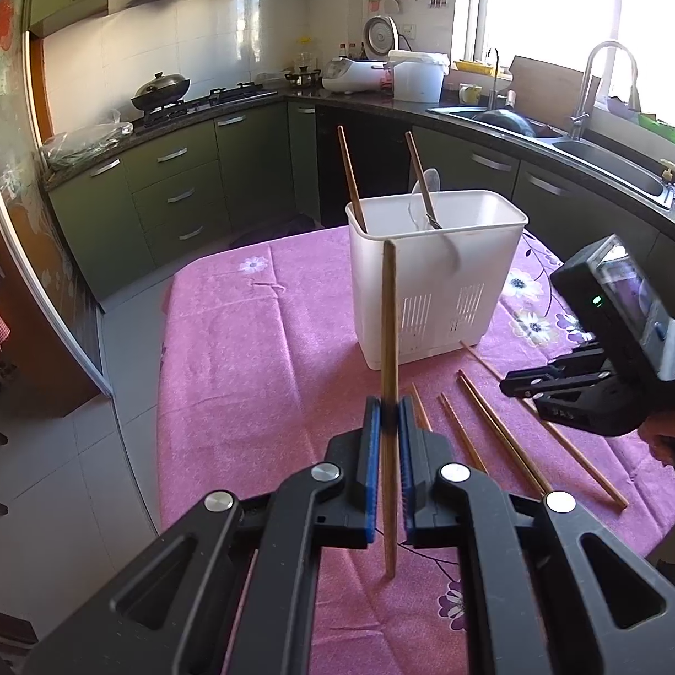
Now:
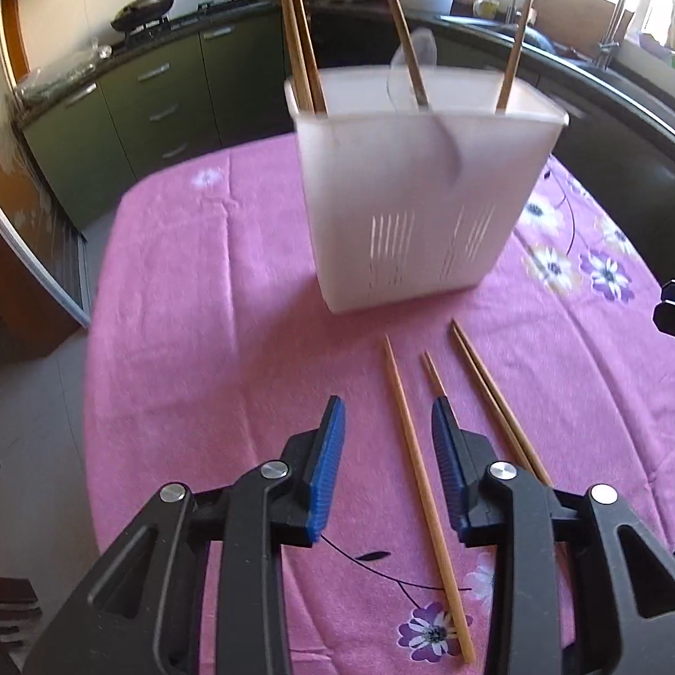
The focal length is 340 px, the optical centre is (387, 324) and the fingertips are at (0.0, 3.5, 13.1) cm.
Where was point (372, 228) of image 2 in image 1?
[402, 309]
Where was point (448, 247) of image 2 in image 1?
[453, 318]
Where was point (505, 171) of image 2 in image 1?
[488, 262]
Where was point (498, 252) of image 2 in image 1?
[489, 319]
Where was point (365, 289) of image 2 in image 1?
[396, 351]
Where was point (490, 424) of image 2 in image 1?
[494, 443]
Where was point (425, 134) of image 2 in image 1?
[435, 245]
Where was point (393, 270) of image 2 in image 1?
[416, 337]
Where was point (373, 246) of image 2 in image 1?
[403, 320]
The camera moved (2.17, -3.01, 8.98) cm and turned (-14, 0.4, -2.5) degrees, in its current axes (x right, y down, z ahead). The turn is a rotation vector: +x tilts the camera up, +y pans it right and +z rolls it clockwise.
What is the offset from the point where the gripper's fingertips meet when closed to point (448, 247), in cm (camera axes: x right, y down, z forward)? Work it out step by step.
Match in image 1: (453, 318)
Lens distortion: too large to triangulate
Depth ≈ 21.5 cm
Right of the camera ≈ 4.0 cm
Down from the camera ≈ -5.0 cm
Offset = (right, down, depth) - fingertips = (4.0, -5.0, 21.5) - (0.0, 3.5, 13.1) = (4.0, -8.5, 8.4) cm
Between the fingers? no
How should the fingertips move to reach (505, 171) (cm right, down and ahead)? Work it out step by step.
Match in image 1: (488, 262)
Lens distortion: too large to triangulate
Depth ≈ 16.5 cm
Right of the camera ≈ 6.5 cm
Down from the camera ≈ -8.4 cm
Offset = (right, down, depth) - fingertips = (6.5, -8.4, 16.5) - (0.0, 3.5, 13.1) = (6.5, -11.9, 3.4) cm
Between the fingers? no
